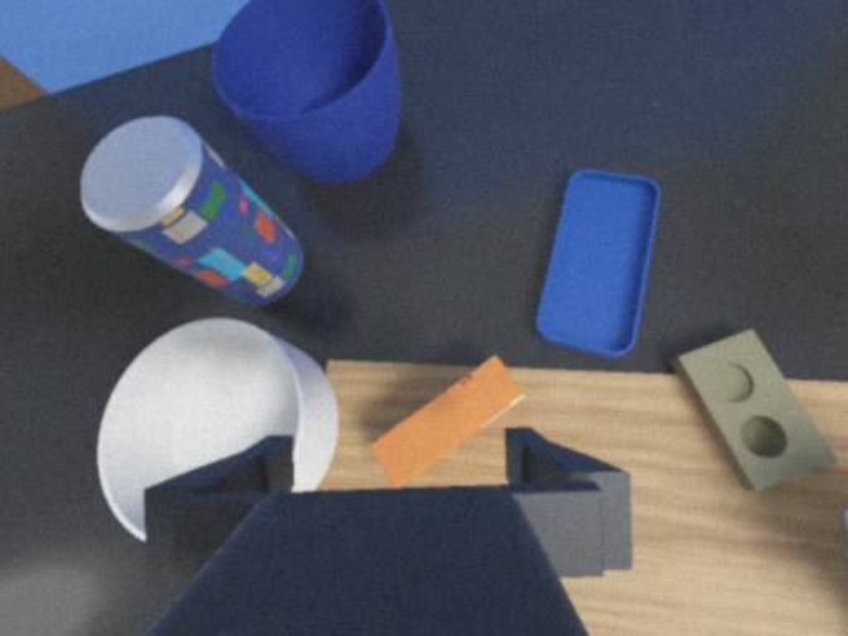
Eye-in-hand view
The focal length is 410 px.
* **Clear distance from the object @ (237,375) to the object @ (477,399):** 1.2 inches
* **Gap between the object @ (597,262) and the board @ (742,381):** 0.9 inches
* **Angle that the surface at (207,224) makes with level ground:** 90°
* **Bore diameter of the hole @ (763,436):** 0.9 inches
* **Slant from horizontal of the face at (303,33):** 83°
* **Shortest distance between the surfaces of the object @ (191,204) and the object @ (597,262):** 6.8 inches
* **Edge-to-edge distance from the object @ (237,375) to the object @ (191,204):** 1.0 inches
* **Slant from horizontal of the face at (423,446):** 0°
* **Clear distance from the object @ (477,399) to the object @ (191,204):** 5.1 inches
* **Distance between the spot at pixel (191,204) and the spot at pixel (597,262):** 9.5 inches
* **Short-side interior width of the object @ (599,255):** 2.2 inches
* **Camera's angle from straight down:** 19°
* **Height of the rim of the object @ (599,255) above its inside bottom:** 0.3 inches
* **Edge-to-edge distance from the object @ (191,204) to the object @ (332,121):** 1.4 inches
